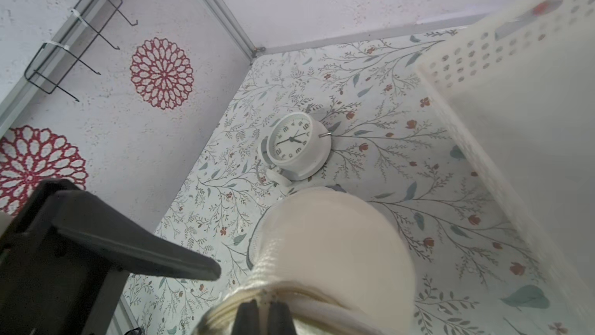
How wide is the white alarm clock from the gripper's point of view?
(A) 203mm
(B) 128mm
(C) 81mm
B
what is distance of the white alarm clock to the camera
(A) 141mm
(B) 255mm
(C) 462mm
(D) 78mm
C
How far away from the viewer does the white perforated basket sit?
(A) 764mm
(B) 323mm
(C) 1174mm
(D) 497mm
B
